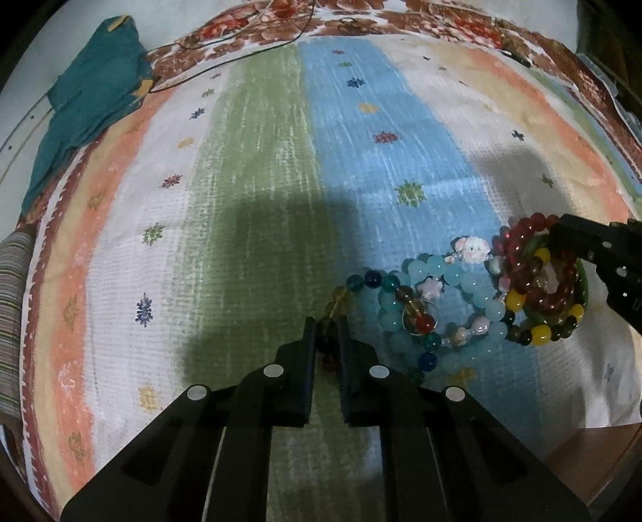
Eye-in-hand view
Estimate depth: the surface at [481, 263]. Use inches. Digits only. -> 5.0
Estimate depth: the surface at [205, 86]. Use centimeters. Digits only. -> 25.9
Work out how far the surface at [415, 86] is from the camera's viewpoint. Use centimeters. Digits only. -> 20.8
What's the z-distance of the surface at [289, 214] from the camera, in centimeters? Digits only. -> 15.3
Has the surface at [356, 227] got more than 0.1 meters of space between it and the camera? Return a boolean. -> true
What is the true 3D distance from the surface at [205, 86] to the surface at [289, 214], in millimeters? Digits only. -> 295
